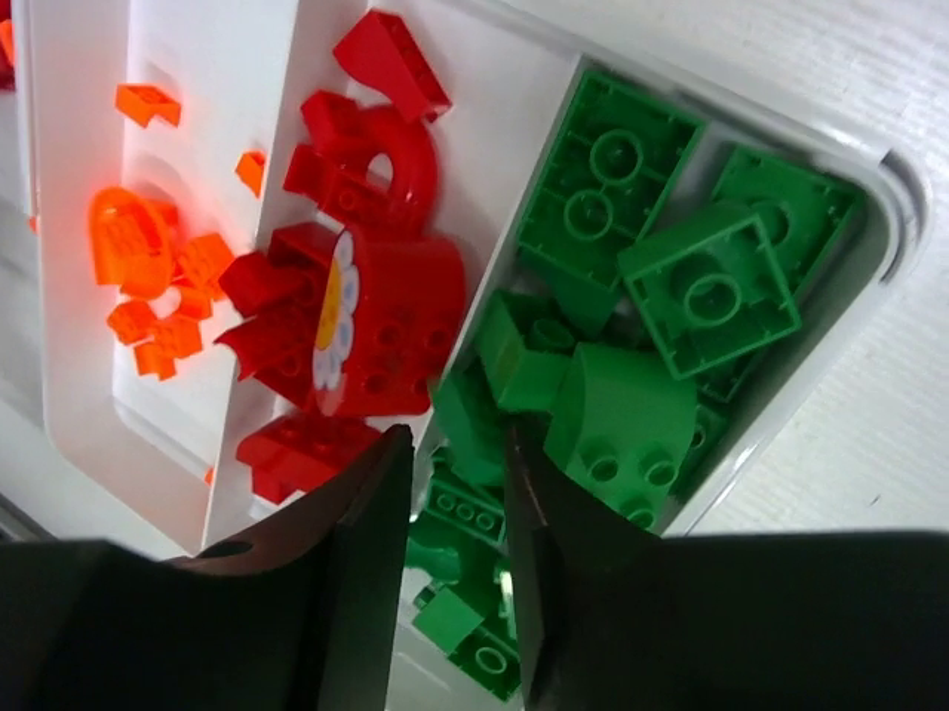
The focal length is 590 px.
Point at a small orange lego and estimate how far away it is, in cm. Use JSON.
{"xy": [143, 102], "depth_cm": 21.6}
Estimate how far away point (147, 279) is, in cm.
24.6
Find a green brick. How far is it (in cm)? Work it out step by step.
Position in the image: (706, 285)
Edge pixels: (644, 318), (775, 258)
Size in pixels = √((775 - 644)² + (318 - 258)²) = 144 px
True size ≈ 3.1 cm
Depth = focal length × true size / size in pixels = 590 × 3.1 / 144 = 12.7 cm
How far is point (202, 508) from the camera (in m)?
0.30
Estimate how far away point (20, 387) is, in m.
0.36
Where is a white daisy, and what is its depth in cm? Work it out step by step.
Position in the image: (337, 332)
Edge pixels: (326, 388), (351, 239)
Size in pixels = √((351 - 326)² + (388 - 239)²) = 151 px
True size ≈ 4.8 cm
Depth = focal length × true size / size in pixels = 590 × 4.8 / 151 = 18.8 cm
